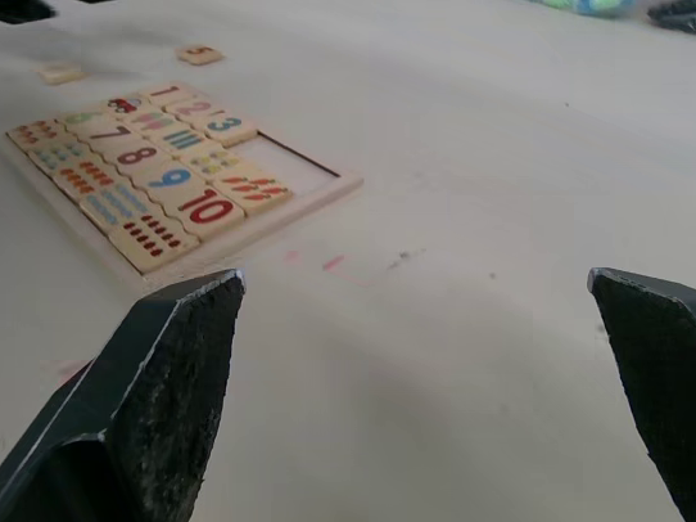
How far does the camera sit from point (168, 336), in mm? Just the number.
69

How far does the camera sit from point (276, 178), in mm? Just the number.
269

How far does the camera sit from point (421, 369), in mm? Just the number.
173

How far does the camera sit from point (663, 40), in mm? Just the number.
451

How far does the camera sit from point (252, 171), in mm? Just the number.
271

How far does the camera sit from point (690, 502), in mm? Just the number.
70

